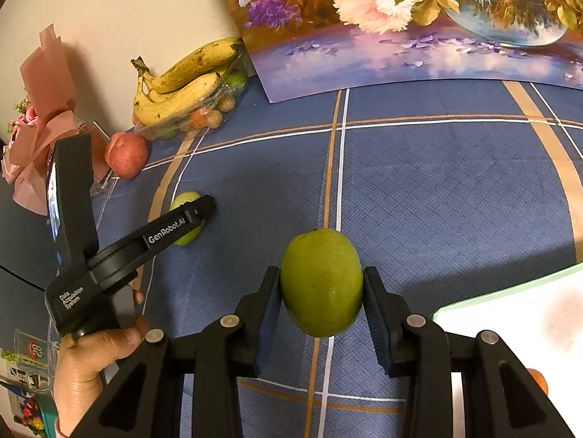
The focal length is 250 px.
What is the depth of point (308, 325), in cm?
9.7
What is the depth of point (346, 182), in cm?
20.0
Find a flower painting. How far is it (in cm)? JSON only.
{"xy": [331, 7], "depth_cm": 19.4}
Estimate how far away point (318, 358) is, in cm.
14.4
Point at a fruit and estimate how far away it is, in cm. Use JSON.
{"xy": [321, 279], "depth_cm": 9.7}
